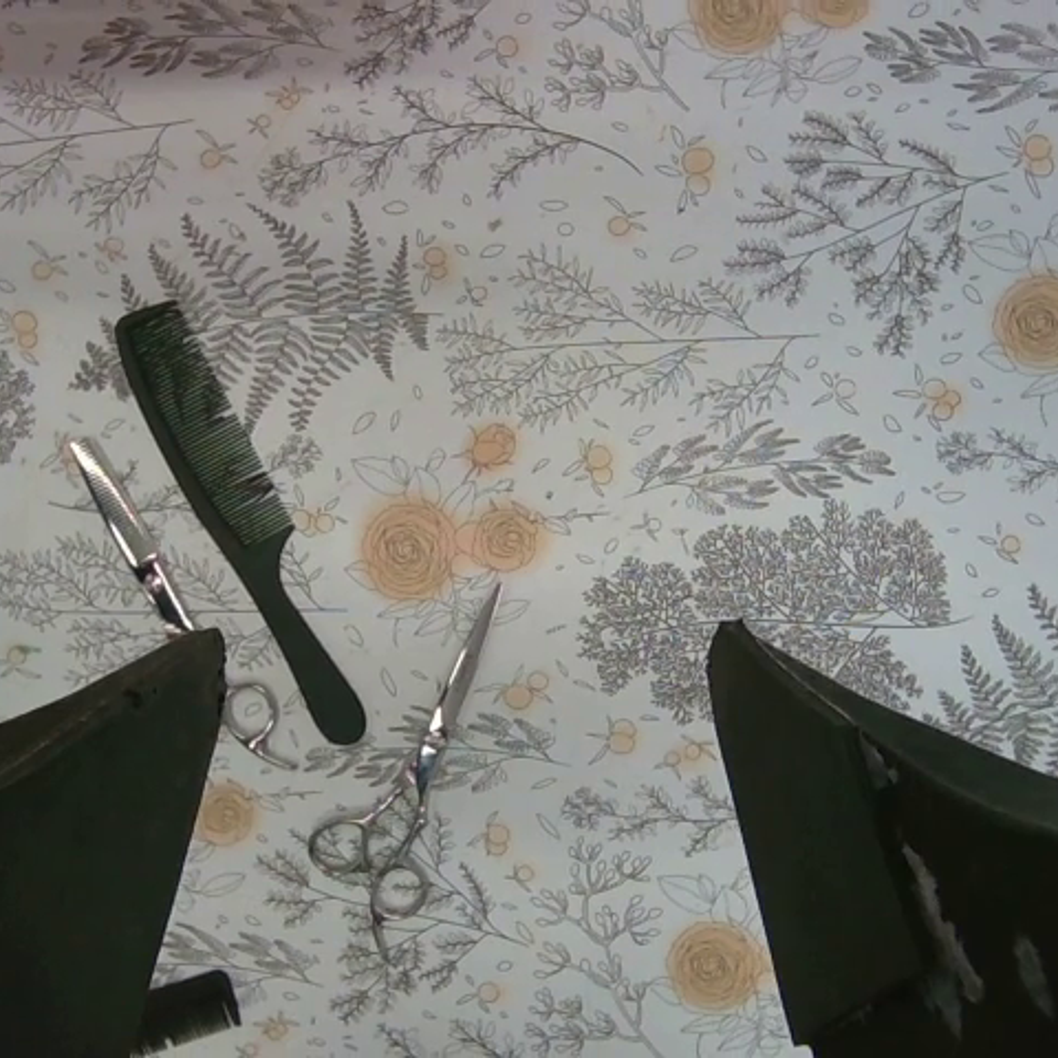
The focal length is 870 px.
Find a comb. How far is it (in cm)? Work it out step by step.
Pixel: (192, 419)
Edge pixels: (135, 313), (361, 735)
Span in the image = sqrt((361 - 135)^2 + (735 - 313)^2) = 479 px
True span: about 20.5 cm
Depth = focal length * true span / span in the image = 870 * 20.5 / 479 = 37.2 cm
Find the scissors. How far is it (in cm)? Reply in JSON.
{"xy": [133, 538], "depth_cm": 37.4}
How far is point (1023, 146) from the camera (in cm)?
35.3
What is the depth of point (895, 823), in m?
0.084
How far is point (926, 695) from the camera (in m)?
0.360
